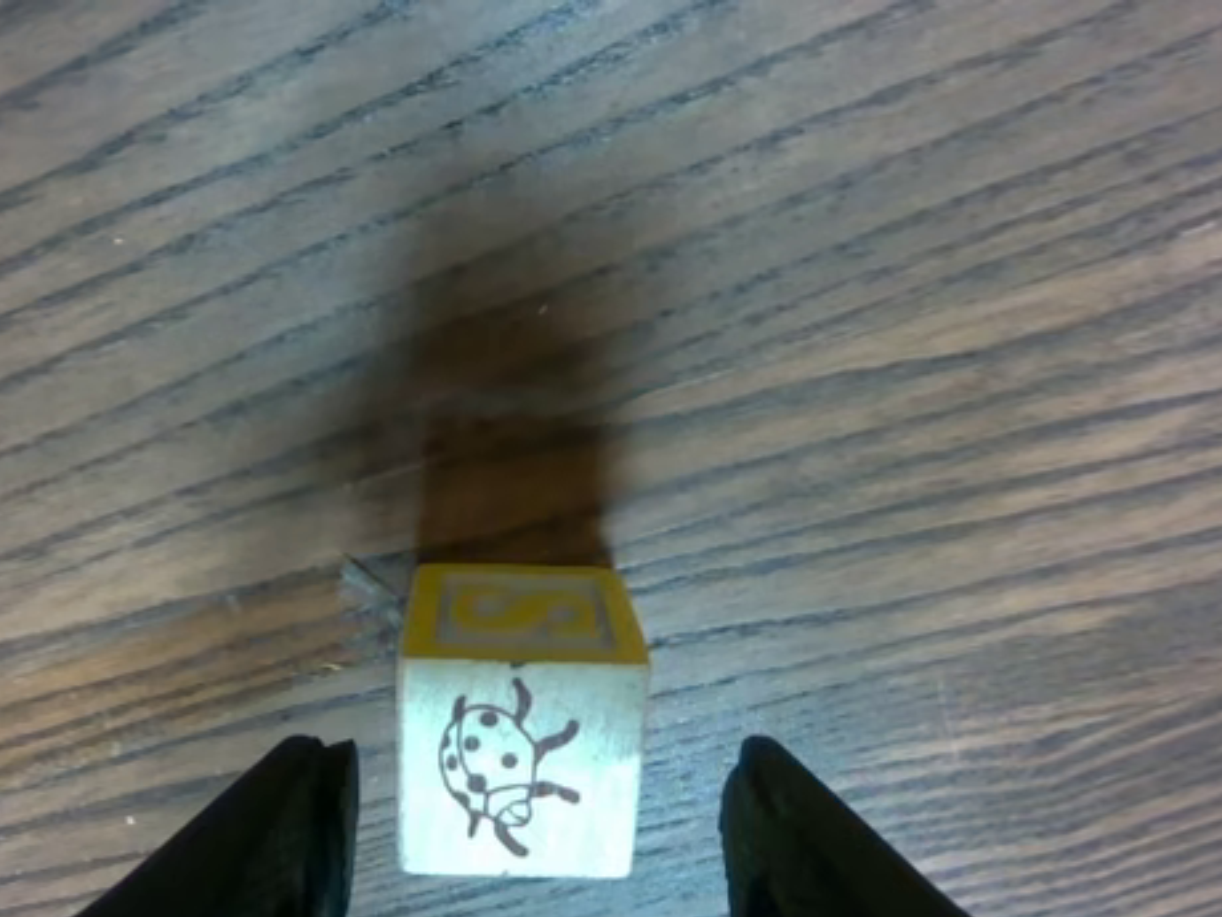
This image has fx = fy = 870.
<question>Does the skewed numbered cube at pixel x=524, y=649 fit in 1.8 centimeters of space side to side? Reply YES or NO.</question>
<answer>NO</answer>
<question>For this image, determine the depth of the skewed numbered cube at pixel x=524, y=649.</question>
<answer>10.2 centimeters</answer>
